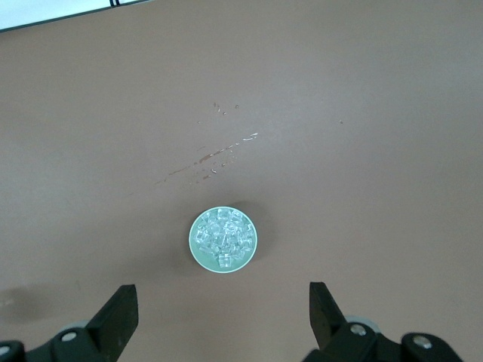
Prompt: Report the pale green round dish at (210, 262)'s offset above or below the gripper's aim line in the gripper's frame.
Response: down by 150mm

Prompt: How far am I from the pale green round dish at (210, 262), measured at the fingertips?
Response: 441mm

